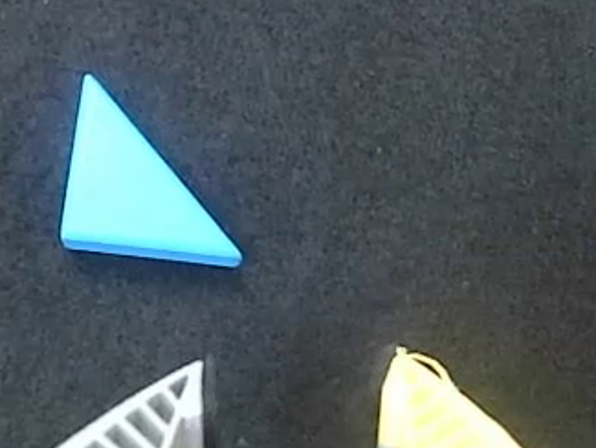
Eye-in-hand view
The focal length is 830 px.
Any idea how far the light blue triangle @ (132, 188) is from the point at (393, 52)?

6.7cm

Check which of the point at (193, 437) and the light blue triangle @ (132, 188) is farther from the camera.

The light blue triangle @ (132, 188)

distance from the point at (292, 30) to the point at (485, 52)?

4.3cm

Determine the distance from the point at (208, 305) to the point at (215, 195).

2.3cm

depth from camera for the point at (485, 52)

18.9cm

